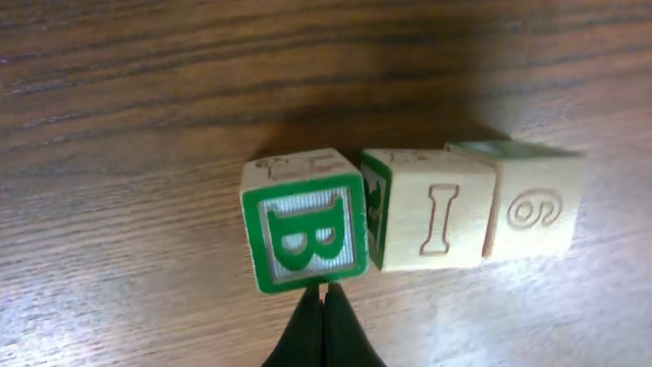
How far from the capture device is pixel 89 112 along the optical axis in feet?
0.308

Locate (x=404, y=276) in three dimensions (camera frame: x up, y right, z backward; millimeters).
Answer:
(-36, 31, -130)

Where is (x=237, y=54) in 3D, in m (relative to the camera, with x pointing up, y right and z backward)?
(0.038, -0.026, -0.097)

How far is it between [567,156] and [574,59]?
49 mm

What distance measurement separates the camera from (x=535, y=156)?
0.304 ft

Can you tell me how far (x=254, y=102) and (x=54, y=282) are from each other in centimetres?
8.7

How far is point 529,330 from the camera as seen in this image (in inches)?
5.93

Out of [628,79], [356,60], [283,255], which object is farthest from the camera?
[628,79]

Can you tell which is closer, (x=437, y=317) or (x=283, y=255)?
(x=283, y=255)

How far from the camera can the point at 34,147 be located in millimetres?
94

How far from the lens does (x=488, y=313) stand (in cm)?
14.3

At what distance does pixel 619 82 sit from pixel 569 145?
2.9cm

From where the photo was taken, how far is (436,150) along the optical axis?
0.366ft

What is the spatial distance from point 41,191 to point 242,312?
0.243 feet

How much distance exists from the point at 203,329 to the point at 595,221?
165mm

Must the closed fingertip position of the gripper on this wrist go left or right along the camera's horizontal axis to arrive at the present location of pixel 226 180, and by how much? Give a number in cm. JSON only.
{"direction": "left", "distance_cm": 3.1}

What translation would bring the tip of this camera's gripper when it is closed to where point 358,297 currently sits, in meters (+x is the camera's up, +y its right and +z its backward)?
(-0.010, 0.013, -0.033)

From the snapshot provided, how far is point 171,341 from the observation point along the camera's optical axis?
0.118m

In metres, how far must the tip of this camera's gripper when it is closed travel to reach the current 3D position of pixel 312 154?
0.044

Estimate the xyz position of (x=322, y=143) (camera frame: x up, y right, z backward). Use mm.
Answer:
(13, -2, -109)

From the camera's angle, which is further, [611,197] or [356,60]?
[611,197]

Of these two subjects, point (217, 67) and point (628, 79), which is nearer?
point (217, 67)

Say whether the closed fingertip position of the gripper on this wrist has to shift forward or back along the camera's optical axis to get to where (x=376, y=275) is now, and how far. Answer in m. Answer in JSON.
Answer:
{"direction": "forward", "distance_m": 0.032}

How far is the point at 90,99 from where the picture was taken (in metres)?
0.093

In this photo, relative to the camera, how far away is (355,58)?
10.4 cm

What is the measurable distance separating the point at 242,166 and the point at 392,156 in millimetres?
47

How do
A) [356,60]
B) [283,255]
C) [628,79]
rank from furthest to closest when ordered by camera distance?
[628,79]
[356,60]
[283,255]
